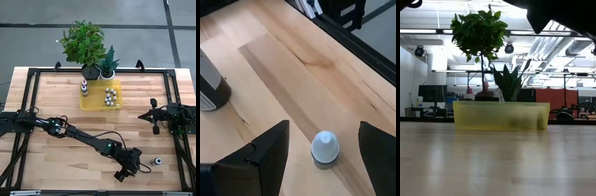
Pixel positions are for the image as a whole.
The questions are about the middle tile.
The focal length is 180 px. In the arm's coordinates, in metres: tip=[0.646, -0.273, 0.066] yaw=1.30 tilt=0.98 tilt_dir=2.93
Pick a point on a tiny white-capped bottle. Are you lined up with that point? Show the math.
Tiny white-capped bottle: pixel (324, 148)
Where the gripper would land if lowered vertically: (327, 130)
Error right in the picture ≈ -0.002 m
Error up in the picture ≈ -0.011 m
Picture right, in the arm's axes = (cos(yaw), sin(yaw)) = (cos(1.30), sin(1.30)) = (0.267, 0.964)
Picture up, in the arm's axes = (-sin(yaw), cos(yaw)) = (-0.964, 0.267)
Move = error right × picture right + error up × picture up = -0.002 × (0.267, 0.964) + (-0.011) × (-0.964, 0.267) = (0.010, -0.005) m
Target = tip + move = (0.646, -0.273) + (0.010, -0.005) = (0.656, -0.278) m
Length of the move = √(0.010² + (-0.005)²) = 0.011 m
Lined up (within 0.02 m)? 0.011 < 0.02, so yes
